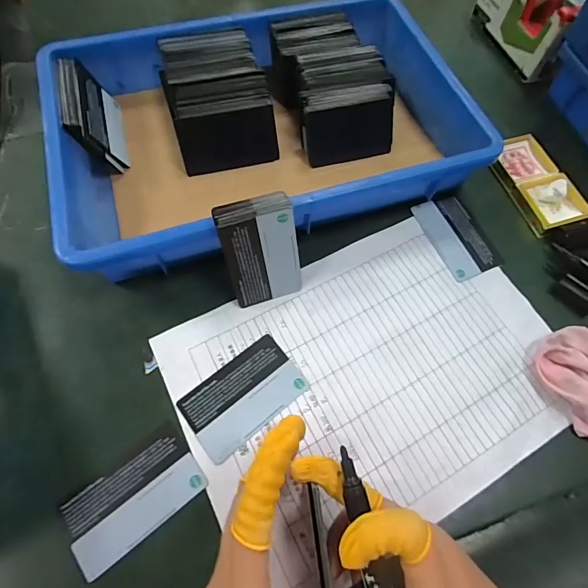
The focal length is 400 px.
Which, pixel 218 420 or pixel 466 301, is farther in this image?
pixel 466 301

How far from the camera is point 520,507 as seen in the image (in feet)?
0.937

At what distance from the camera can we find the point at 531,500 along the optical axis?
28.8cm

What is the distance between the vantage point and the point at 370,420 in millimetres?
299

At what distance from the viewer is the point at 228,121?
0.356 m

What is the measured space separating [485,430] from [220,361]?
205 mm

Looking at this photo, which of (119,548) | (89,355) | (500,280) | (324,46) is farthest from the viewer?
(324,46)

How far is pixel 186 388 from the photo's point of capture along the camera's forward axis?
0.997 feet

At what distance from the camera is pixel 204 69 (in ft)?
1.196

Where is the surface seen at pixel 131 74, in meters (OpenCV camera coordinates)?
(-0.166, -0.226, 0.400)

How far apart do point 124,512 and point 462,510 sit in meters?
0.227

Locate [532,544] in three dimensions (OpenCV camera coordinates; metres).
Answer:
(0.167, 0.174, 0.284)

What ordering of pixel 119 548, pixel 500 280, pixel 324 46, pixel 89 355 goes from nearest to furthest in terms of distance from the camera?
pixel 119 548
pixel 89 355
pixel 500 280
pixel 324 46

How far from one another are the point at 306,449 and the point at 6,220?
1.054 feet

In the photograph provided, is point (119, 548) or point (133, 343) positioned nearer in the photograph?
point (119, 548)

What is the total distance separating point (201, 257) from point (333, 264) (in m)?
0.113

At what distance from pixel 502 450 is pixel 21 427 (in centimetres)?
34.0

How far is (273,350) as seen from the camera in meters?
0.317

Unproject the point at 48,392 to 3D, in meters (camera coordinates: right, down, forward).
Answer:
(-0.176, 0.070, 0.300)

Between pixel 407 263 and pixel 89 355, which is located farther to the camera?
pixel 407 263

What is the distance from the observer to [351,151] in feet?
1.260

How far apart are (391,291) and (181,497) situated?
0.218 meters

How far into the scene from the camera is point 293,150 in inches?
15.39
